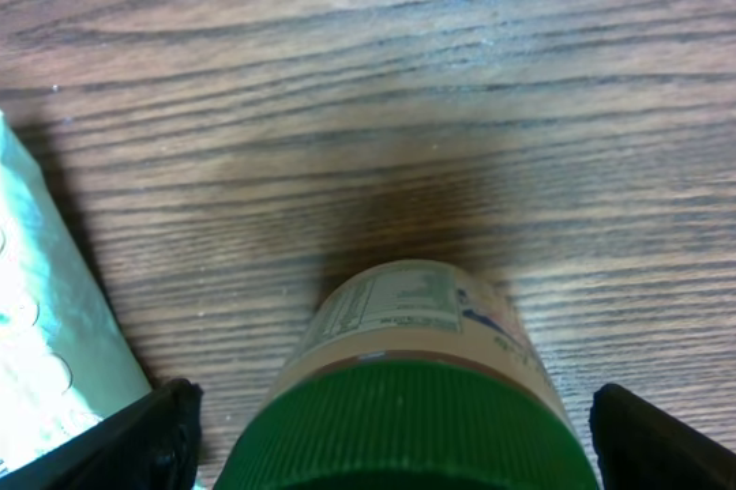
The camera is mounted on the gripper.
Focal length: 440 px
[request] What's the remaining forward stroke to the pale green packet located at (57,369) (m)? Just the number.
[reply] 0.019
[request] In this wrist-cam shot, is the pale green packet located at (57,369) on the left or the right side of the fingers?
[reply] left
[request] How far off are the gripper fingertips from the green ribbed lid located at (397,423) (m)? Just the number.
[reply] 0.036
